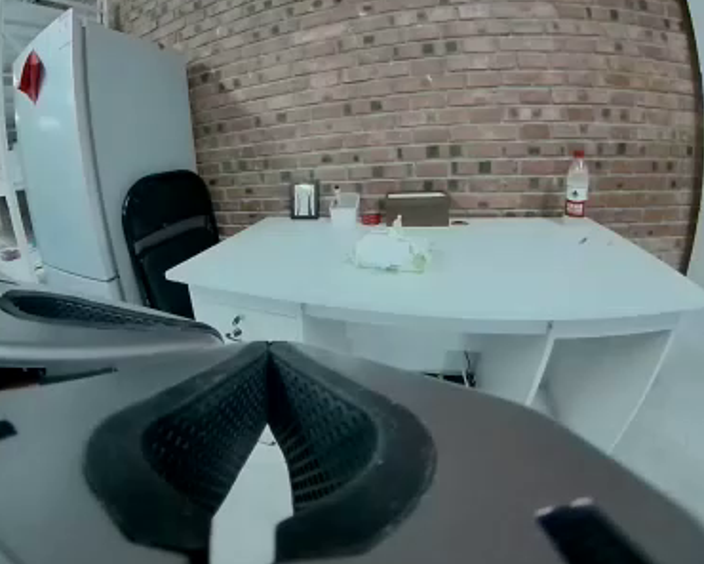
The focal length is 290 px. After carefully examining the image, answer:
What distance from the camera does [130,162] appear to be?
25.91 inches

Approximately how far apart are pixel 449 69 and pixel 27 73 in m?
1.416

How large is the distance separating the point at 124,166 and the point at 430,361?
1.292 meters

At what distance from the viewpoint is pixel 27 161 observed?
0.534 meters

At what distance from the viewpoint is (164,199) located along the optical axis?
0.791 meters

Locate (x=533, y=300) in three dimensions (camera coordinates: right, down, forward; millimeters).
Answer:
(330, 44, 518)

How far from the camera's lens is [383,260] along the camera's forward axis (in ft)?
1.966

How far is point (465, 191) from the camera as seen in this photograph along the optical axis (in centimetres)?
94.9

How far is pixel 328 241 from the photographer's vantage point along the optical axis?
0.830m

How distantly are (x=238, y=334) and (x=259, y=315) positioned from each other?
0.095 meters

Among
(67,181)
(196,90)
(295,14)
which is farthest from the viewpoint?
(196,90)

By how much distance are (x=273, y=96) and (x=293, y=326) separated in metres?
0.836

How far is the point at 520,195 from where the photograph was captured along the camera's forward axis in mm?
921

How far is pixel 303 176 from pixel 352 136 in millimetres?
238

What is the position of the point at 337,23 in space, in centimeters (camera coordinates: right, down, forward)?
(-0.1, -86.3, 73.8)

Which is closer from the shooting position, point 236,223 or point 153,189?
point 153,189

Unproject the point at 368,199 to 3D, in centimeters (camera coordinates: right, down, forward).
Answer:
(6.4, -29.2, 101.5)

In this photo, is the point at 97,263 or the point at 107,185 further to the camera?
the point at 97,263

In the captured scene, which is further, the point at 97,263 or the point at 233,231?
the point at 233,231

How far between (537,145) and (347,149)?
0.648 metres

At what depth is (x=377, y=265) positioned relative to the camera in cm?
60.5

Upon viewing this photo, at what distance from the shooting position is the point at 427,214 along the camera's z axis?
88.3 cm

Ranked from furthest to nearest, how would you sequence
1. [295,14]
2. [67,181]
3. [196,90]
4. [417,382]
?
1. [196,90]
2. [295,14]
3. [67,181]
4. [417,382]
